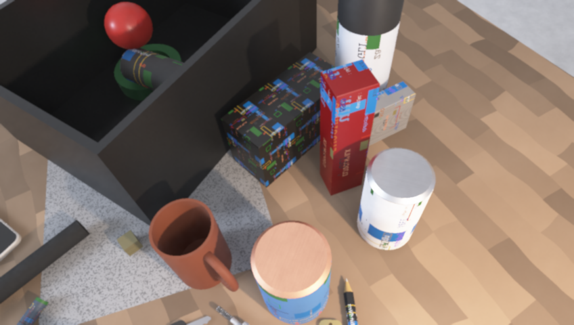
Input: Out of the surface at column 61, row 265 and the box located at column 346, row 124, which is closer in?
Output: the box located at column 346, row 124
Input: Estimate the true distance between the can located at column 292, row 270 and the mug located at column 187, row 235. A rough figure will do.
Output: 0.17 m
Input: depth from camera for the mug located at column 187, row 235
A rough figure will do.
Output: 0.47 m
Input: Tell me the distance from the viewpoint to the surface at column 274, row 175. A rough figure will do.
Output: 0.52 m
Input: Tell me whether the cube located at column 130, row 243 is closer to the camera than the can located at column 292, row 270. (yes/no)
Output: no
